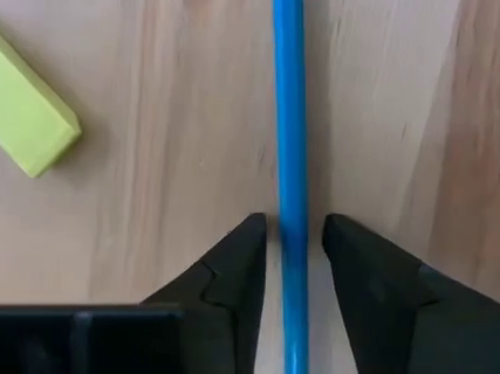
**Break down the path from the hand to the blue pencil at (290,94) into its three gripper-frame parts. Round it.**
1cm to the left, 4cm up and 1cm back to reach the blue pencil at (290,94).

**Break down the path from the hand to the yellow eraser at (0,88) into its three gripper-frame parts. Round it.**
8cm to the left, 4cm up and 1cm forward to reach the yellow eraser at (0,88).

